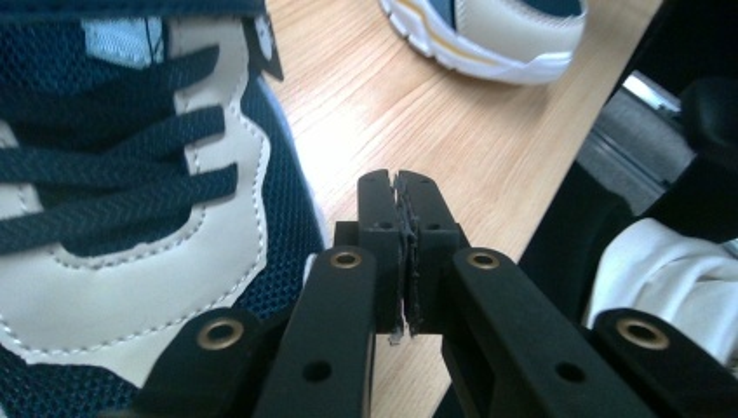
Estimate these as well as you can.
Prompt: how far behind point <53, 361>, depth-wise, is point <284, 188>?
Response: 2.7 centimetres

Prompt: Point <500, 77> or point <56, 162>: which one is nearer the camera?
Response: point <56, 162>

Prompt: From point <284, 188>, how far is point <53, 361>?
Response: 5.6 centimetres

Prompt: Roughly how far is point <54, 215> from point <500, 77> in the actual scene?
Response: 18.4 centimetres

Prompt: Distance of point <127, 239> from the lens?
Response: 7.3 centimetres

